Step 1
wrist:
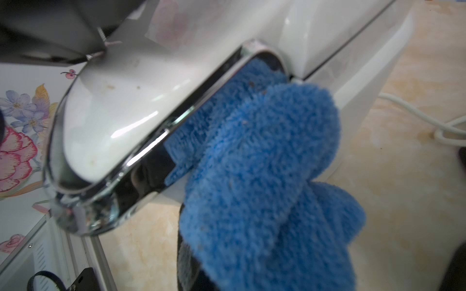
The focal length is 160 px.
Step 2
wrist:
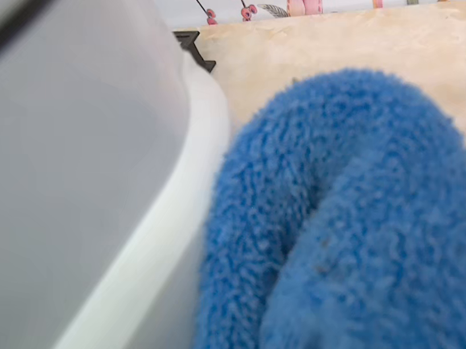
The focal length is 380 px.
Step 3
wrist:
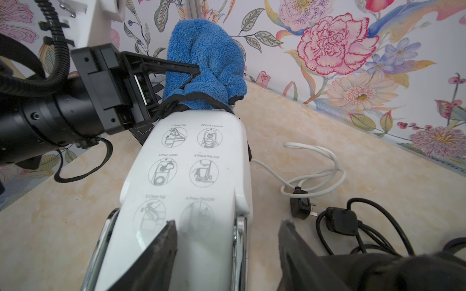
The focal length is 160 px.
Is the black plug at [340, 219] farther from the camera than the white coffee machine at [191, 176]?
yep
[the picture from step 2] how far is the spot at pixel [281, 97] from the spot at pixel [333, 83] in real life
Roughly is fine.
I get 0.01 metres.
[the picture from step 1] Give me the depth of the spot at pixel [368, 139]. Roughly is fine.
Depth: 0.23 metres.
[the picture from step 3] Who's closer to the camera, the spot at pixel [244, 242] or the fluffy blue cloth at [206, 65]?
The spot at pixel [244, 242] is closest.
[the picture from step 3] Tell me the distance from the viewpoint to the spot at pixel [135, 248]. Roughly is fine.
Maybe 0.10 metres.
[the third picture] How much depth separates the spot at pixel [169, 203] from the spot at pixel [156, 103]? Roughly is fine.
Roughly 0.06 metres.
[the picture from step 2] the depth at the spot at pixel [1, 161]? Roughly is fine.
The camera is 0.06 metres from the spot at pixel [1, 161].
